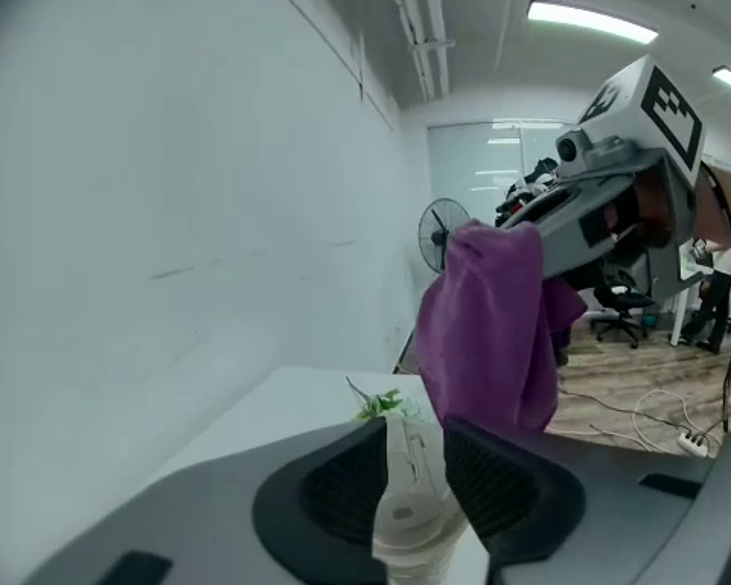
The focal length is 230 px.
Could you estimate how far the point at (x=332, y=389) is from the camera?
0.51 m
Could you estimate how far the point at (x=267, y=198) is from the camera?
0.68 m
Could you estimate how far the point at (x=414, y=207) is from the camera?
2.61 m
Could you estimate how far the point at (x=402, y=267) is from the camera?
2.20 m
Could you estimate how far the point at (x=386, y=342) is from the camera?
1.62 m
